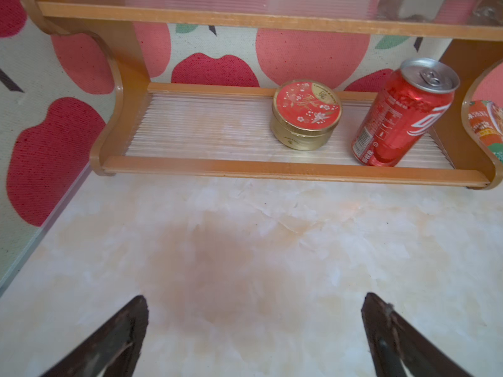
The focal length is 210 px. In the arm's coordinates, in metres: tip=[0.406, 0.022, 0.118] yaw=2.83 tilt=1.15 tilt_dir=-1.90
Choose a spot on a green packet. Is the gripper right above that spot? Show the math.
Green packet: at (491, 126)
Going straight down, the gripper lands at: (247, 333)
Offset right in the picture ≈ 0.355 m
Offset up in the picture ≈ 0.235 m
Picture right, in the arm's axes = (cos(yaw), sin(yaw)) = (cos(2.83), sin(2.83)) = (-0.952, 0.307)
Picture up, in the arm's axes = (-sin(yaw), cos(yaw)) = (-0.307, -0.952)
Move = offset right × picture right + offset up × picture up = 0.355 × (-0.952, 0.307) + 0.235 × (-0.307, -0.952) = (-0.410, -0.115) m
Target = tip + move = (0.406, 0.022) + (-0.410, -0.115) = (-0.004, -0.093) m
Length of the move = √((-0.410)² + (-0.115)²) = 0.426 m
Lined up (within 0.02 m)? 0.426 ≥ 0.02, so no
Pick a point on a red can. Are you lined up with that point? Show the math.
Red can: at (415, 97)
Going straight down, the gripper lands at: (247, 333)
Offset right in the picture ≈ 0.158 m
Offset up in the picture ≈ 0.168 m
Picture right, in the arm's axes = (cos(yaw), sin(yaw)) = (cos(2.83), sin(2.83)) = (-0.952, 0.307)
Picture up, in the arm's axes = (-sin(yaw), cos(yaw)) = (-0.307, -0.952)
Move = offset right × picture right + offset up × picture up = 0.158 × (-0.952, 0.307) + 0.168 × (-0.307, -0.952) = (-0.202, -0.111) m
Target = tip + move = (0.406, 0.022) + (-0.202, -0.111) = (0.204, -0.089) m
Length of the move = √((-0.202)² + (-0.111)²) = 0.230 m
Lined up (within 0.02 m)? 0.230 ≥ 0.02, so no
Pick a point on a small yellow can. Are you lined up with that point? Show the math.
Small yellow can: at (306, 105)
Going straight down, the gripper lands at: (247, 333)
Offset right in the picture ≈ 0.079 m
Offset up in the picture ≈ 0.246 m
Picture right, in the arm's axes = (cos(yaw), sin(yaw)) = (cos(2.83), sin(2.83)) = (-0.952, 0.307)
Picture up, in the arm's axes = (-sin(yaw), cos(yaw)) = (-0.307, -0.952)
Move = offset right × picture right + offset up × picture up = 0.079 × (-0.952, 0.307) + 0.246 × (-0.307, -0.952) = (-0.151, -0.210) m
Target = tip + move = (0.406, 0.022) + (-0.151, -0.210) = (0.255, -0.188) m
Length of the move = √((-0.151)² + (-0.210)²) = 0.259 m
Lined up (within 0.02 m)? 0.259 ≥ 0.02, so no
